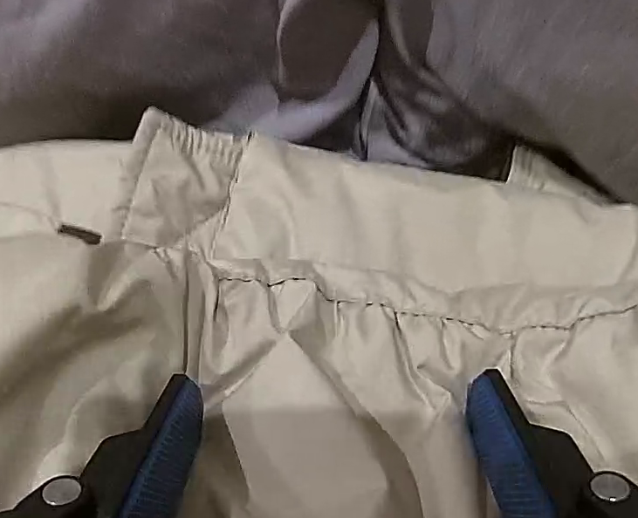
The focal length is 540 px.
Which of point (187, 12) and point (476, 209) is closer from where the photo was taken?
point (476, 209)

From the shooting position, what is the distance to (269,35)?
0.652ft

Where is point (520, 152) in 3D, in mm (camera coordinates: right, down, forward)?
(77, -41, 194)

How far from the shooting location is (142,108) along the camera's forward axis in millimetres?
220

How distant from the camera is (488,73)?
0.551ft

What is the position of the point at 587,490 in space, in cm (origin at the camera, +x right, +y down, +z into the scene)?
(4.2, 3.7, 7.2)

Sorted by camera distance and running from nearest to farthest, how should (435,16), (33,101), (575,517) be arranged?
(575,517) < (435,16) < (33,101)

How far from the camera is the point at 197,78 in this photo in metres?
0.211

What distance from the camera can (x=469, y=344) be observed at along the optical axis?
13.1 cm

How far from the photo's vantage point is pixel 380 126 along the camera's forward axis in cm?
22.7

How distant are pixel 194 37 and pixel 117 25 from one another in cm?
3.1

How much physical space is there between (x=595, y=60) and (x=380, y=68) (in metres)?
0.095

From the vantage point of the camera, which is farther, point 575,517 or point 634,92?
point 634,92

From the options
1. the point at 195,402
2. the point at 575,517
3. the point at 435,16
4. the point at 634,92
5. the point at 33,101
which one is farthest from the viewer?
the point at 33,101

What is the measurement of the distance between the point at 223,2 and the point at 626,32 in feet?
0.455

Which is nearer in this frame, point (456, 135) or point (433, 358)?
point (433, 358)

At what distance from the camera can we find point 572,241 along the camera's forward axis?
0.485 feet

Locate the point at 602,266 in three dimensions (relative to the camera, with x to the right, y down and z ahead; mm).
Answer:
(83, 2, 142)

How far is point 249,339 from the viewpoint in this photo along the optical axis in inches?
5.24

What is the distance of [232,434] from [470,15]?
141 mm

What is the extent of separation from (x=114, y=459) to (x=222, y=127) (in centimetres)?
17.7

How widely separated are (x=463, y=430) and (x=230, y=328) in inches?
2.47

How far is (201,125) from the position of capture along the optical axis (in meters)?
0.236
